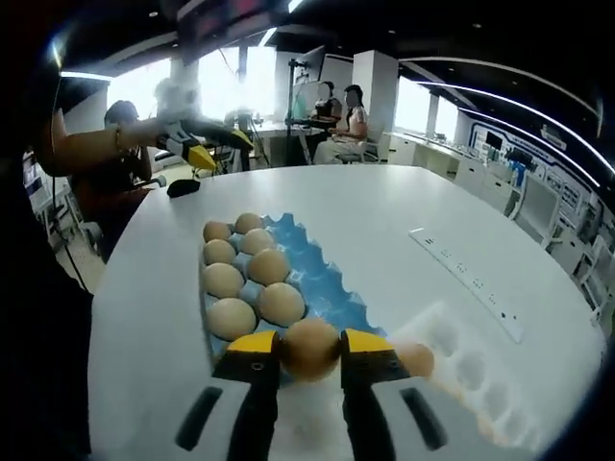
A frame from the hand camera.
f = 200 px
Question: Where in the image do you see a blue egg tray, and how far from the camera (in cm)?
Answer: (322, 284), 21.4 cm

